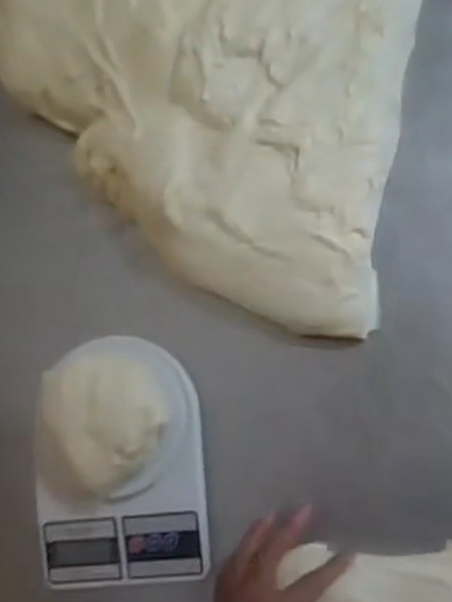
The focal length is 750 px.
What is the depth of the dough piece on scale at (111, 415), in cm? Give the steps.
Edges: (103, 350), (103, 499)
Real size ≈ 12.3 cm
Size in the image = 499 - 350 = 149 px
Depth = focal length · real size / size in the image = 750 · 12.3 / 149 = 61.9 cm
